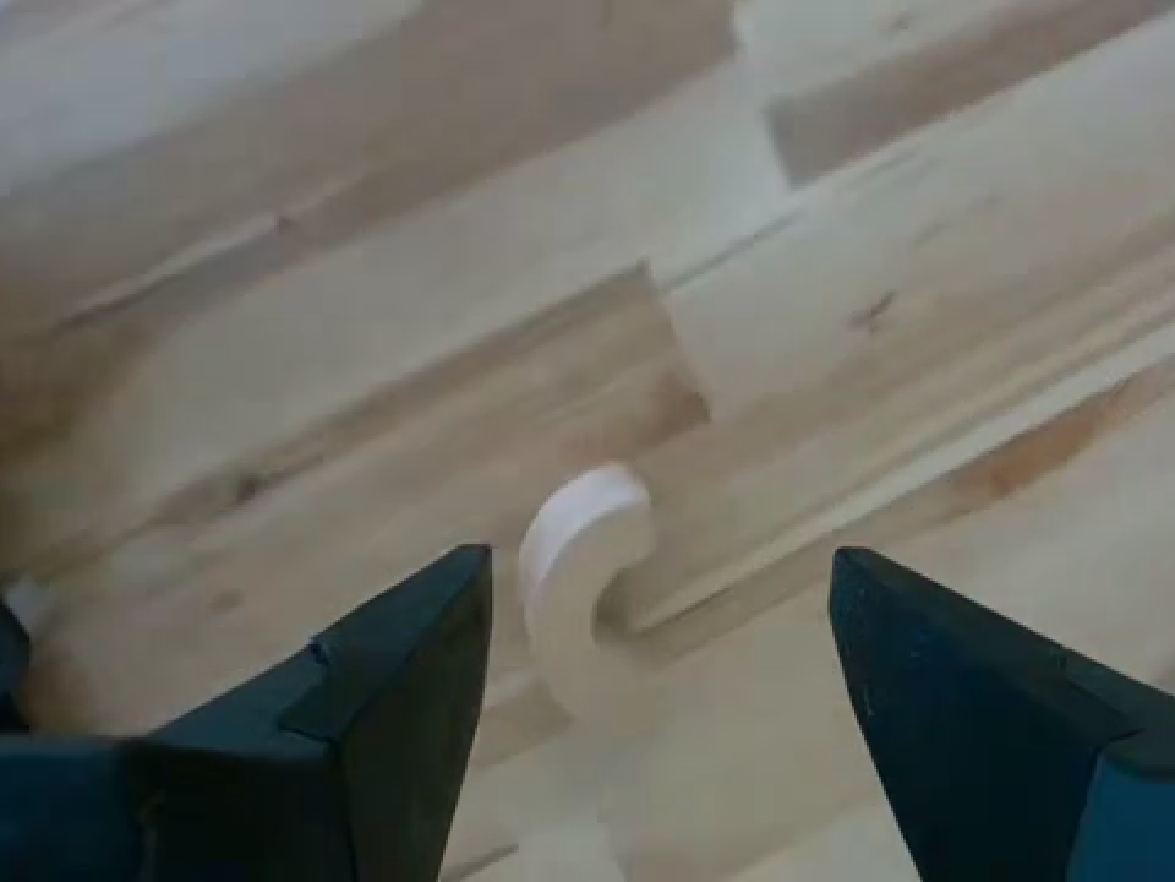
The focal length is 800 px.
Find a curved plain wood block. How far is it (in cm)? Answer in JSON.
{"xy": [588, 540], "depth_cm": 17.7}
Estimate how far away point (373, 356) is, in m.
0.186
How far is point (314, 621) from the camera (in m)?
0.198
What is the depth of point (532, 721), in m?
0.216
